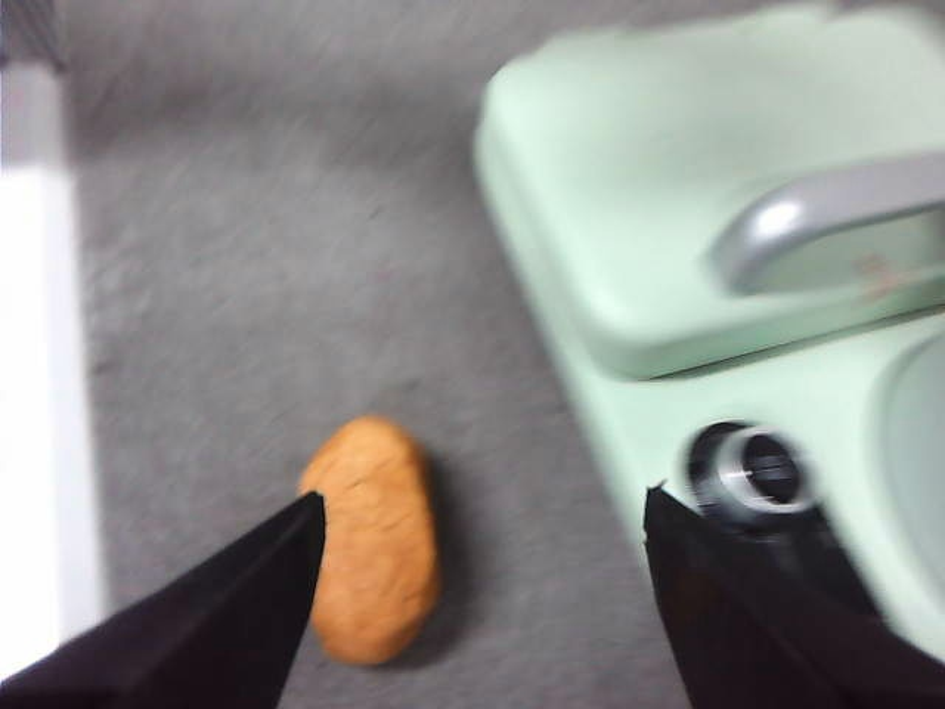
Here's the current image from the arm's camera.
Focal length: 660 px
(1) How far is the lid at (730, 180) beyond where the jaws currently end, along the gripper axis in m?
Solution: 0.183
(2) For pointing straight at the lid at (730, 180), is the needed shift up or down in the camera frame?
Solution: up
(3) Relative to my gripper, is the lid at (730, 180) on the left or the right?
Solution: right
